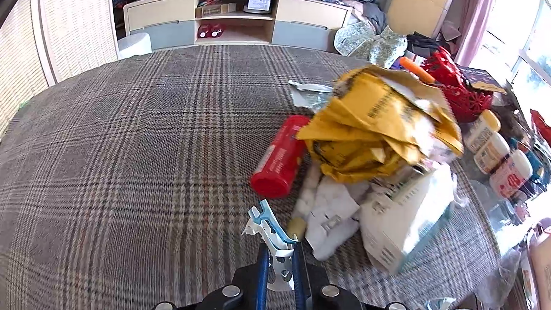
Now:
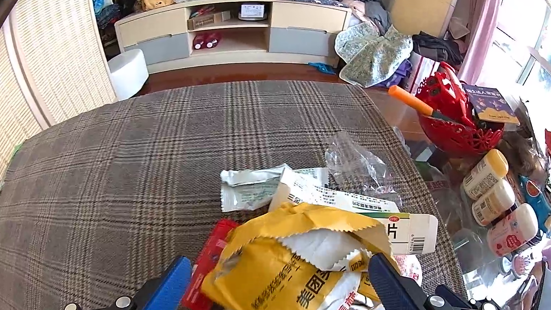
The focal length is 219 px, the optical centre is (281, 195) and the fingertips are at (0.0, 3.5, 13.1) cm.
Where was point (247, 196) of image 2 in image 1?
[312, 102]
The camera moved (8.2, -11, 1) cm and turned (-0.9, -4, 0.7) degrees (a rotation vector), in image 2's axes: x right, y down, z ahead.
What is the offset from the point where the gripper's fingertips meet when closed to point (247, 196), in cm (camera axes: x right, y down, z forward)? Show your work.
Match in image 1: (312, 102)
Lens distortion: too large to triangulate
Depth ≈ 20.9 cm
Right of the camera = (x - centre x) * depth / focal length = (247 - 281) * 20.9 / 219 = -3.2 cm
Down from the camera = (y - centre y) * depth / focal length = (196 - 195) * 20.9 / 219 = 0.1 cm
Offset = (right, down, depth) - fingertips = (-3.2, 0.1, 20.9) - (0.0, 3.5, 13.1) = (-3.2, -3.4, 7.8) cm
Between the fingers? no
